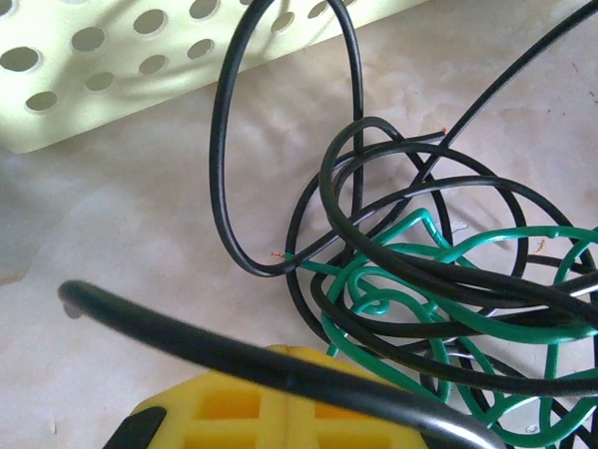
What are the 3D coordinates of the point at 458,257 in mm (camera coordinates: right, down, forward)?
(51, 11, 128)

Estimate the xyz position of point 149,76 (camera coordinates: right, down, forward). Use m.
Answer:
(-0.043, -0.042, 0.109)

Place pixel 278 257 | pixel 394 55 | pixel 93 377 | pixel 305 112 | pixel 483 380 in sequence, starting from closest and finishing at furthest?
pixel 483 380
pixel 93 377
pixel 278 257
pixel 305 112
pixel 394 55

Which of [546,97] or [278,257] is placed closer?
[278,257]

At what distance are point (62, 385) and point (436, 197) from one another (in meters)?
0.129

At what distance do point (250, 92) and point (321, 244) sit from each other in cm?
6.4

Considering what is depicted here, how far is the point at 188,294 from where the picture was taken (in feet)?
0.374

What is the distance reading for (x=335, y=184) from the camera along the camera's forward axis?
12.2 centimetres

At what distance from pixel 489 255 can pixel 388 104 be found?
69 millimetres

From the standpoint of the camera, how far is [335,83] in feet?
0.504

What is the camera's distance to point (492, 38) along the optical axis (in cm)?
18.7

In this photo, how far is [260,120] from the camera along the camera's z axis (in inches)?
5.48

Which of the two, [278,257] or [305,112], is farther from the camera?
[305,112]

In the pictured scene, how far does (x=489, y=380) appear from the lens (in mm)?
76

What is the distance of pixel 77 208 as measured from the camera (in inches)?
4.46

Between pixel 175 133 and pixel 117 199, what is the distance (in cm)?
2.9

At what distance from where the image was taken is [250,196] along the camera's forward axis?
5.08 inches

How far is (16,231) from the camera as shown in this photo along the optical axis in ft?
0.350

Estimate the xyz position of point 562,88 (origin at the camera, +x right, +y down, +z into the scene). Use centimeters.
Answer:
(12.4, -6.4, 18.8)

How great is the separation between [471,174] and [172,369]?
0.130 meters

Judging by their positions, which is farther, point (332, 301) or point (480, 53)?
point (480, 53)

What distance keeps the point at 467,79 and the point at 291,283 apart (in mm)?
124

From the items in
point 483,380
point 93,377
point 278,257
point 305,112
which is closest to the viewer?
point 483,380
